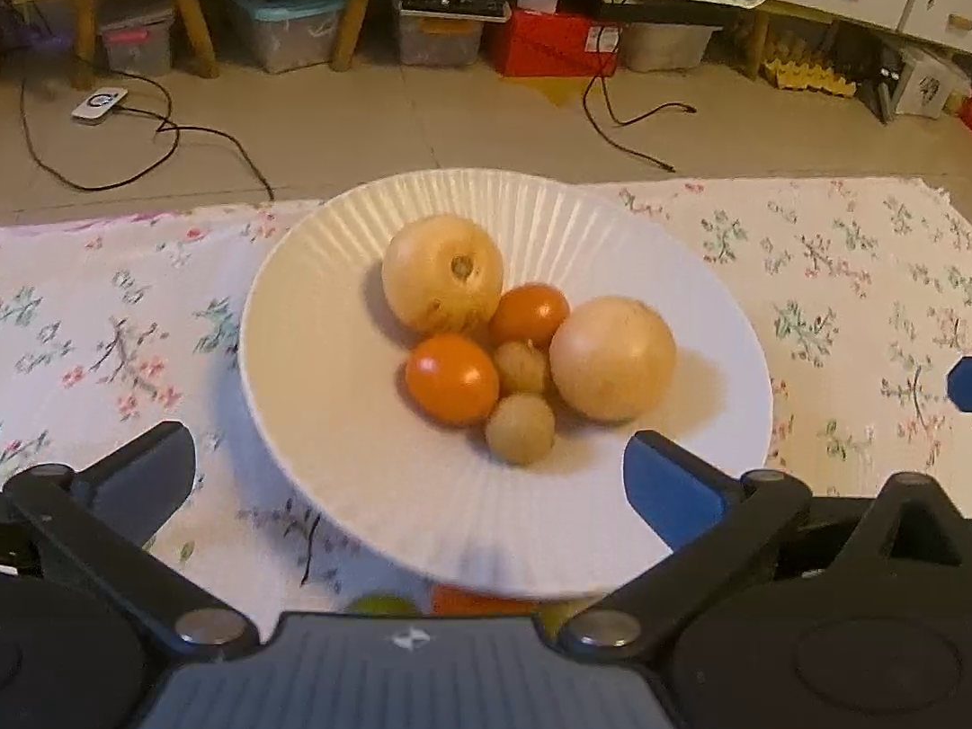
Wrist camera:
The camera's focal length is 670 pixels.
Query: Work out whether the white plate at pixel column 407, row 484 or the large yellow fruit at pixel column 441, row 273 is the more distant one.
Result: large yellow fruit
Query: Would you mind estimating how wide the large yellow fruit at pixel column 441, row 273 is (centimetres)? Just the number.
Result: 4.9
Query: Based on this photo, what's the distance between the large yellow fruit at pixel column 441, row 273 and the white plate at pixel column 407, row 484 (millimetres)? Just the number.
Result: 83
